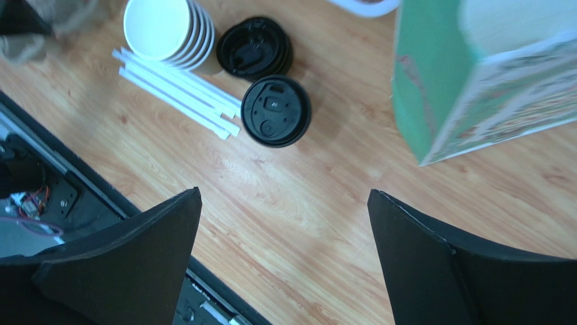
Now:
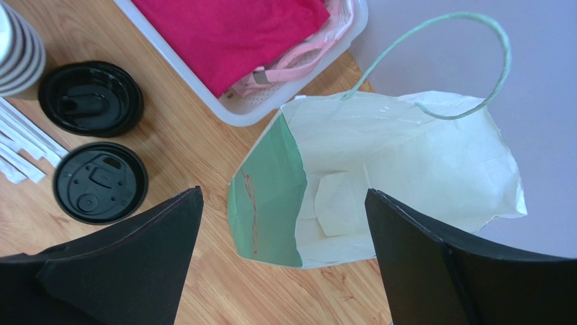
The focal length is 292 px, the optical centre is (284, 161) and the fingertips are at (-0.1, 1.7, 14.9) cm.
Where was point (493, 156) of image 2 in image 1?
out of view
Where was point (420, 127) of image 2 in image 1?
out of view
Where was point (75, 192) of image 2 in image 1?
[257, 121]
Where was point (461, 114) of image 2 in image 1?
out of view
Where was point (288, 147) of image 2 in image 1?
out of view
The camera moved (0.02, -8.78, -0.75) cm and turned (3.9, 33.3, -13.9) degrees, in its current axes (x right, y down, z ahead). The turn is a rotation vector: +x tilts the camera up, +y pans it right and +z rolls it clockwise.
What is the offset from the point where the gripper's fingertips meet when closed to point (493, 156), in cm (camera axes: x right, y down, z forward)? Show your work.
In image 1: out of view, so can't triangulate
Depth: about 27.4 cm
Right of the camera: about 19.9 cm
Down from the camera: about -0.4 cm
Offset = (right, down, depth) - fingertips = (19.9, -0.4, 27.4) - (-0.1, 1.7, 14.9) = (20.0, -2.1, 12.5) cm
If I closed now, would that point be between the fingertips? no
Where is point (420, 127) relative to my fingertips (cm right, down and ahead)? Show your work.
In image 1: out of view, so can't triangulate
Depth: about 32.1 cm
Right of the camera = (x - centre x) * depth / focal length = (420 - 284) * 32.1 / 292 = 15.0 cm
Down from the camera = (y - centre y) * depth / focal length = (127 - 161) * 32.1 / 292 = -3.7 cm
Offset = (right, down, depth) - fingertips = (15.0, -3.7, 32.1) - (-0.1, 1.7, 14.9) = (15.1, -5.4, 17.2) cm
If I closed now, would that point be between the fingertips? no
